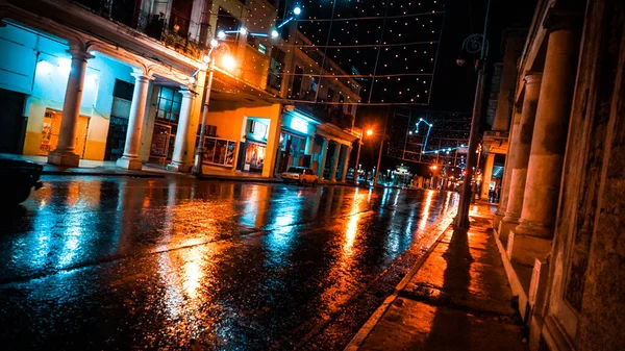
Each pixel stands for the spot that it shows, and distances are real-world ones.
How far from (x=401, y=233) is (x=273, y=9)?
76.8 feet

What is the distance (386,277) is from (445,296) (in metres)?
1.29

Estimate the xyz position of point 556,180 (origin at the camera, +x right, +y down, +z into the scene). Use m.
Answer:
(4.54, 0.10, 6.66)

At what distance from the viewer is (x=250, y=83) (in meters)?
26.4

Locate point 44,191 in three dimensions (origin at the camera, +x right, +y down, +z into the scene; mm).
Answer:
(-7408, 432, 9891)

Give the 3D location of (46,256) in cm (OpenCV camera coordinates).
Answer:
(-362, 111, 487)

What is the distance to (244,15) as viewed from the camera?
25266mm

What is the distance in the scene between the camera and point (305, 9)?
81.9 feet

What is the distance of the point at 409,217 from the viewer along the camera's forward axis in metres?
16.3

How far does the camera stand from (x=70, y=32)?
605 inches

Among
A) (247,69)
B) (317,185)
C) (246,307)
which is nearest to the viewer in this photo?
(246,307)

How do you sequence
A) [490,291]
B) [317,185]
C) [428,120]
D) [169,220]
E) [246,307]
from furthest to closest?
[428,120]
[317,185]
[169,220]
[490,291]
[246,307]

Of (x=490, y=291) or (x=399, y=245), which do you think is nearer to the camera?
(x=490, y=291)

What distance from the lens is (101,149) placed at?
2109 centimetres

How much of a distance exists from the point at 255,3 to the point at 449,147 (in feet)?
88.0

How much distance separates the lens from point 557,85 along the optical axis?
22.1ft

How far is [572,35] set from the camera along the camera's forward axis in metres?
6.59

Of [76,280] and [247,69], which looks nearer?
[76,280]

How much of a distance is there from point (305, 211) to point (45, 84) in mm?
14704

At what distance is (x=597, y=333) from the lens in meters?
2.36

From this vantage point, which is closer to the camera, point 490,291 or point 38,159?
point 490,291

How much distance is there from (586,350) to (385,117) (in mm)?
49571

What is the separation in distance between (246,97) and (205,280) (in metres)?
25.8
